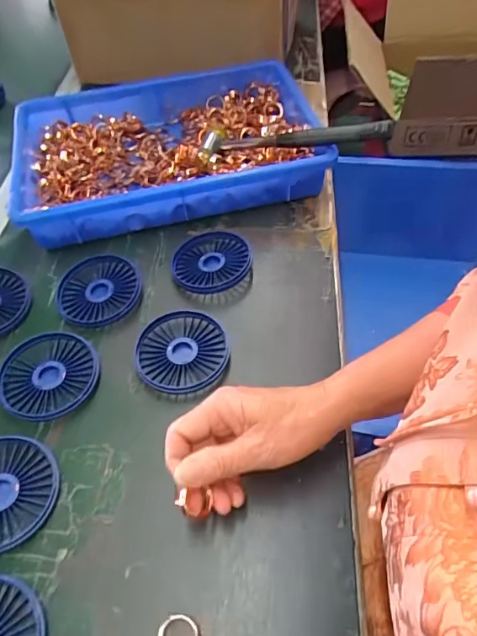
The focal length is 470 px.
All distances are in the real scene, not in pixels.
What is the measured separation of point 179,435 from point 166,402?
88 mm

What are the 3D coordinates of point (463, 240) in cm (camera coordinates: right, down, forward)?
(45.9, -15.9, 96.2)

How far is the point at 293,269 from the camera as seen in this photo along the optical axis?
0.52 m

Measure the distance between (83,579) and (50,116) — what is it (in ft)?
1.84

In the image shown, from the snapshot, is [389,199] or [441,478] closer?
[441,478]

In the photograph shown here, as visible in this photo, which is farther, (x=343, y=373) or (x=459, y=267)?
(x=459, y=267)

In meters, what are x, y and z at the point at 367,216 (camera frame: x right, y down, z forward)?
(0.249, -0.196, 0.912)

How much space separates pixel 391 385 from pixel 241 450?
0.399 ft

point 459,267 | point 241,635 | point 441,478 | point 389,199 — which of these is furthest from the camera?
point 459,267

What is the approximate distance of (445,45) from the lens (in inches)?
42.49

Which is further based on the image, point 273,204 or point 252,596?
point 273,204

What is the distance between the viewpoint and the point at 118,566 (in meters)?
0.35

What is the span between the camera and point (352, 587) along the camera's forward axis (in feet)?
1.11

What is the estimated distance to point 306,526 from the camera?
0.36 m

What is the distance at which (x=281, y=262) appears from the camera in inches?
20.41

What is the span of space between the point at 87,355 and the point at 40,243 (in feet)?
0.55

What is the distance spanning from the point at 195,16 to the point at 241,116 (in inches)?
10.67

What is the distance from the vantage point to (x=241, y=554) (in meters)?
0.36

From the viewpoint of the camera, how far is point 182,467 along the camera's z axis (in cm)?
33.3

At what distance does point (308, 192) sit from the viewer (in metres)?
0.57

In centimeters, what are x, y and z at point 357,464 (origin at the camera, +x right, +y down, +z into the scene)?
(13.1, 16.0, 52.3)

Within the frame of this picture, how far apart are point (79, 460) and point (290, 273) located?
10.88 inches

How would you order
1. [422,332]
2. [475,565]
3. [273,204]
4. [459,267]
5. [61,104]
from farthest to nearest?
[459,267]
[61,104]
[273,204]
[422,332]
[475,565]
